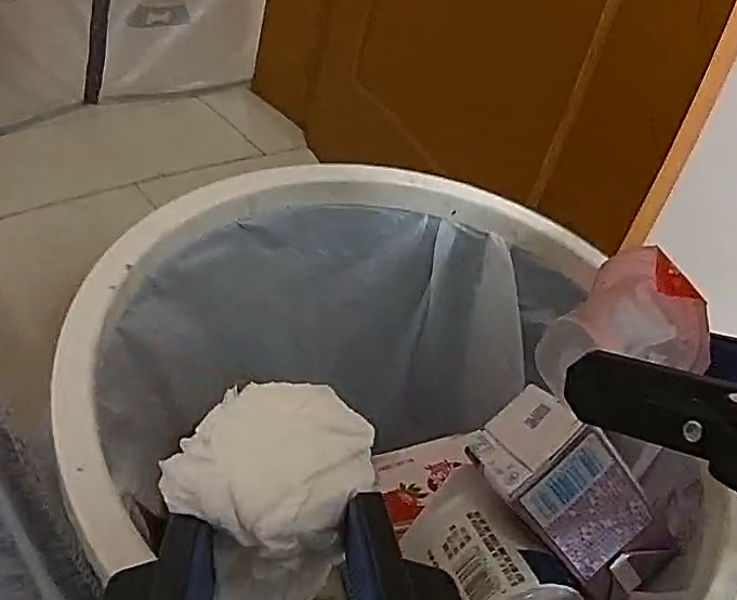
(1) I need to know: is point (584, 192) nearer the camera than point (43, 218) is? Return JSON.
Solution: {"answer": true}
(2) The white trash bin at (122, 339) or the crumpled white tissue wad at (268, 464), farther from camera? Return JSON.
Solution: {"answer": "white trash bin"}
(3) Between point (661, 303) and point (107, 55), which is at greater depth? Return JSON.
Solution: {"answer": "point (107, 55)"}
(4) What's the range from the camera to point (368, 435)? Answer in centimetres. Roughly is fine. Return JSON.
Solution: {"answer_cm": 12}
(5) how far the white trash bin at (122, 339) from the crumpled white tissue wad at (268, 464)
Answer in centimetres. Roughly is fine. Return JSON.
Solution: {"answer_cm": 12}
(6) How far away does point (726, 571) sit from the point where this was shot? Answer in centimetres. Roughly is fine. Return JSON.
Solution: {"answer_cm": 17}
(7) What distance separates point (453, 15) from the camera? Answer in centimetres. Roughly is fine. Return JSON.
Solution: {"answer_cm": 89}
